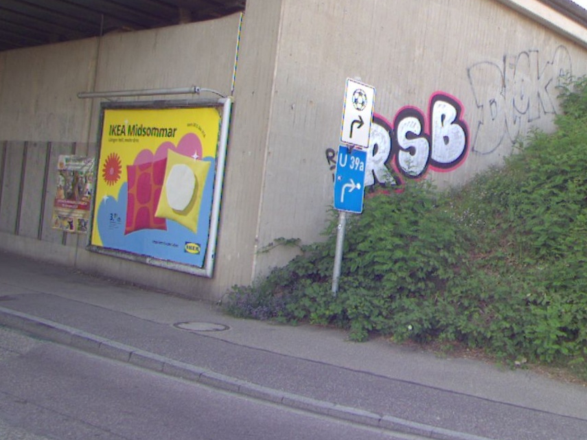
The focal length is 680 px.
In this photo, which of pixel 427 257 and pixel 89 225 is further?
pixel 89 225

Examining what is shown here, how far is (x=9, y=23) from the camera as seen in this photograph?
674 inches

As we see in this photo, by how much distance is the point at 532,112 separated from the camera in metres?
14.2

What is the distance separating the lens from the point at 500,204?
11662 millimetres

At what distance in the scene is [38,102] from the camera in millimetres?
16030

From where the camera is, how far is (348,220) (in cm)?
1031

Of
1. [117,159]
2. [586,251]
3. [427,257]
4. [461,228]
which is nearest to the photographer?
[586,251]

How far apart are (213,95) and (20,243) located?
22.8 feet

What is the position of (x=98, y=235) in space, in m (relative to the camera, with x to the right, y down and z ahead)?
(-3.57, 0.30, 13.58)

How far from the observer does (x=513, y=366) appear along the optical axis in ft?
24.5

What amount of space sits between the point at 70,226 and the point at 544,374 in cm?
1019

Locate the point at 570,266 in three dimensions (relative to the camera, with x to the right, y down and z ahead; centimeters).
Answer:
(378, 61, 878)

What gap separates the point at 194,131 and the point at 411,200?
374 centimetres

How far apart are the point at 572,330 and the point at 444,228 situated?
335 centimetres

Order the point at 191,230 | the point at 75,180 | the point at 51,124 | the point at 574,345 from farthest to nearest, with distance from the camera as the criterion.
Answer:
the point at 51,124, the point at 75,180, the point at 191,230, the point at 574,345

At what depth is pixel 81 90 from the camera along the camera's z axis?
14.7m

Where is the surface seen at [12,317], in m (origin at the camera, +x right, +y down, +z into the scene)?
(-3.38, 1.16, 9.04)

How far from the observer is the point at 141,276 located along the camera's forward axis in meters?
12.6

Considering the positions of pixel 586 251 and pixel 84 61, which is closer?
pixel 586 251

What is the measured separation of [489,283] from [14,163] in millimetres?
11933

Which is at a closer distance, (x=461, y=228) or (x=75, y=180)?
(x=461, y=228)

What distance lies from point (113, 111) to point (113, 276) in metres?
2.96

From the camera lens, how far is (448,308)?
29.5 feet
